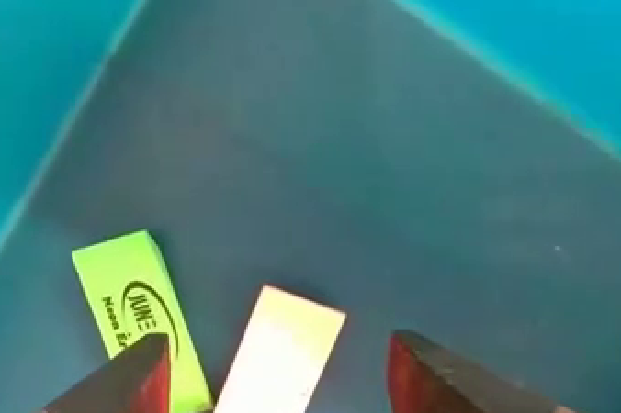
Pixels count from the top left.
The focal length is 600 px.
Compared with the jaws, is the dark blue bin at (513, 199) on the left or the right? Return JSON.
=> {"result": "right"}
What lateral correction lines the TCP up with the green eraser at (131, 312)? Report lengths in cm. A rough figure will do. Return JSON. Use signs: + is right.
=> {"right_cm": -3}
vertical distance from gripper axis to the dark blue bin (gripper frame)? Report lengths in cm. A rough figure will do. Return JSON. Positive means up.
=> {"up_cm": 2}
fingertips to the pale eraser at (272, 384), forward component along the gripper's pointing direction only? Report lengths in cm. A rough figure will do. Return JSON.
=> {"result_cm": 3}
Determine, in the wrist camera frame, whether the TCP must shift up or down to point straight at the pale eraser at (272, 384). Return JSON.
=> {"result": "down"}
